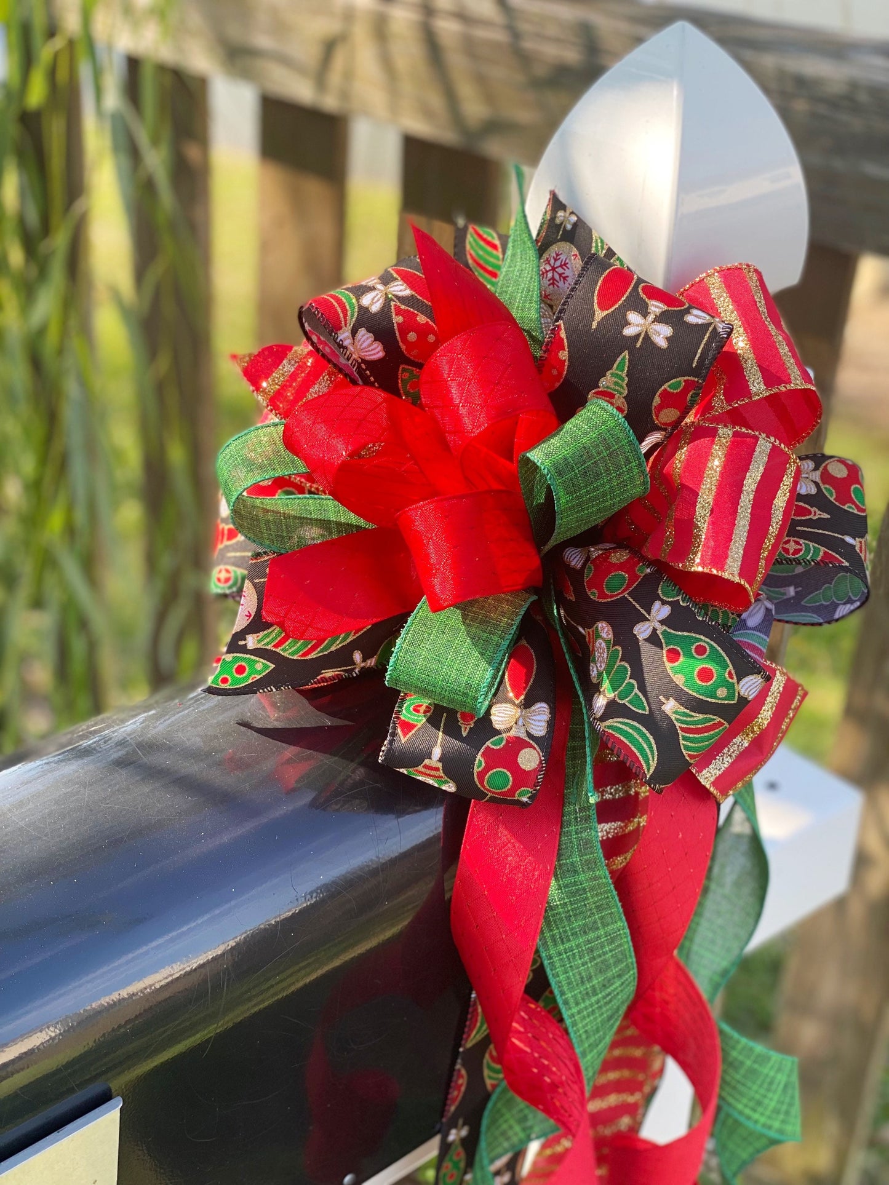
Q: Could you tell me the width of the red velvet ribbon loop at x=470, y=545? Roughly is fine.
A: 60 mm
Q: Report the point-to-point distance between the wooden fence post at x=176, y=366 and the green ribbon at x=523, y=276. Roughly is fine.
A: 1130 mm
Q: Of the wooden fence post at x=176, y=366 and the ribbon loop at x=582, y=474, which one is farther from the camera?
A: the wooden fence post
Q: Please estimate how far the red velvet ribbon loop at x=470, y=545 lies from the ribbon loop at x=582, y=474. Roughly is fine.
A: 61 mm
